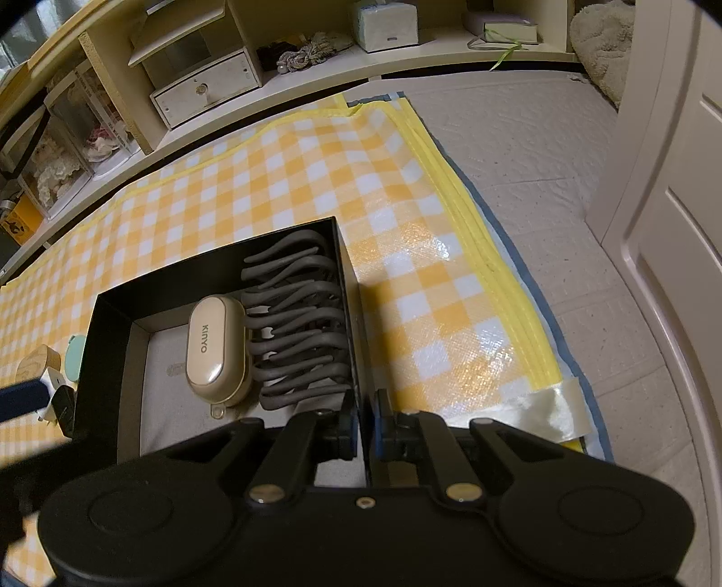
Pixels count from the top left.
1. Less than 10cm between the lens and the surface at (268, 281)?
no
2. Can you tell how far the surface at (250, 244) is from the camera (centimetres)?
19cm
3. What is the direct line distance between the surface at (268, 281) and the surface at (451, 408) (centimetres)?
13cm
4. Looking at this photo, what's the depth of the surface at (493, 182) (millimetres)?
287mm
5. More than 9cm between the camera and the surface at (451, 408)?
yes
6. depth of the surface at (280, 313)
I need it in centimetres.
19cm
